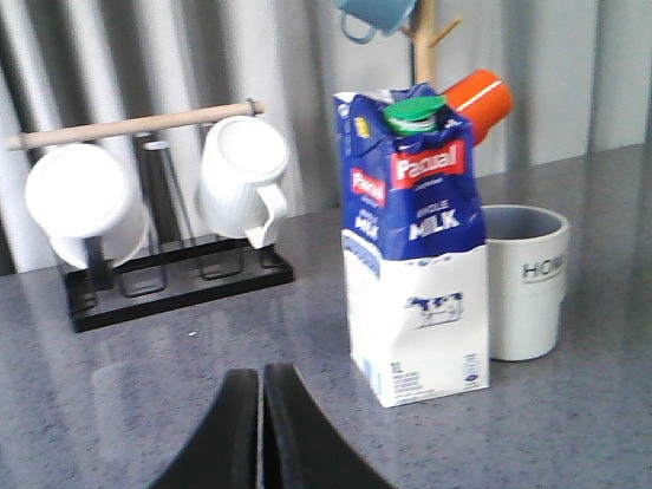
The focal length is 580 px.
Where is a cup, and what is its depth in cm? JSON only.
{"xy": [514, 280], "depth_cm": 39.2}
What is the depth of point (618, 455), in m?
0.33
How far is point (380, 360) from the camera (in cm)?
38.0
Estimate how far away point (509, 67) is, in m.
0.79
